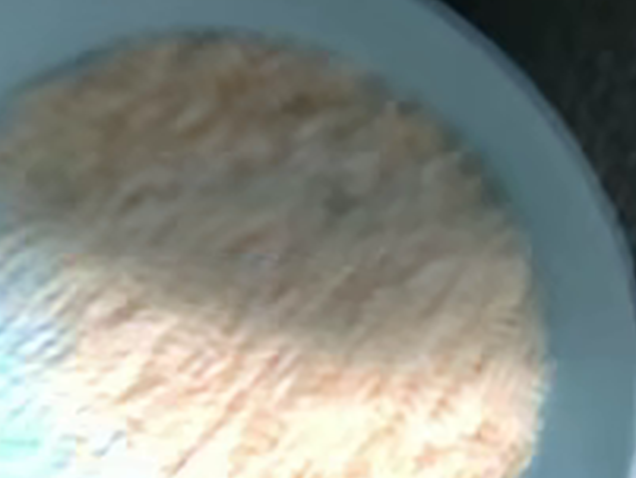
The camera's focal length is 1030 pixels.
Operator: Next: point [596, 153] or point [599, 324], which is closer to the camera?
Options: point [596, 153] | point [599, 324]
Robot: point [599, 324]
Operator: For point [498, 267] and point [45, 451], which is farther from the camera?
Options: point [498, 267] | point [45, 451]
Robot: point [45, 451]
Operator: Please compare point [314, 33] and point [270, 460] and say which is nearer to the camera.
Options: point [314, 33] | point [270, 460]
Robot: point [314, 33]
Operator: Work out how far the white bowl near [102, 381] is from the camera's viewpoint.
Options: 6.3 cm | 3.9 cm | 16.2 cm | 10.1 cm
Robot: 16.2 cm
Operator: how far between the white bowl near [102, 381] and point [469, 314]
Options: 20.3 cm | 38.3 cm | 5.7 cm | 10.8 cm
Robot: 5.7 cm
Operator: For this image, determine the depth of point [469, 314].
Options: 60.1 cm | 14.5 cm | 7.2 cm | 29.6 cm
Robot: 14.5 cm
